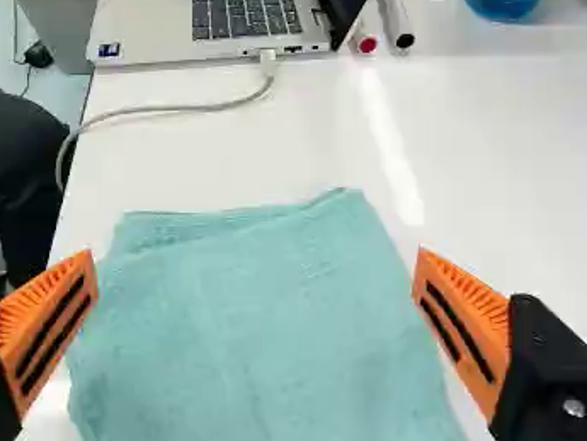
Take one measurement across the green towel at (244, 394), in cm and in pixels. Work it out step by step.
Real span ≈ 18.4 cm
Edge pixels: (70, 415), (443, 372)
Span in pixels = √((443 − 70)² + (415 − 372)²) = 375 px
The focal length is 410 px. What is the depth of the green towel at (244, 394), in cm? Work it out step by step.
Distance from the camera = focal length × real span / span in pixels = 410 × 18.4 / 375 = 20.1 cm
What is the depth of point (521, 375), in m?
0.109
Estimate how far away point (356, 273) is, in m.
0.236
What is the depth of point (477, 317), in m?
0.132
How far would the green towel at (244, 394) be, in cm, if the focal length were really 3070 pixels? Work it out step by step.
Distance from the camera = focal length × real span / span in pixels = 3070 × 18.4 / 375 = 150.6 cm
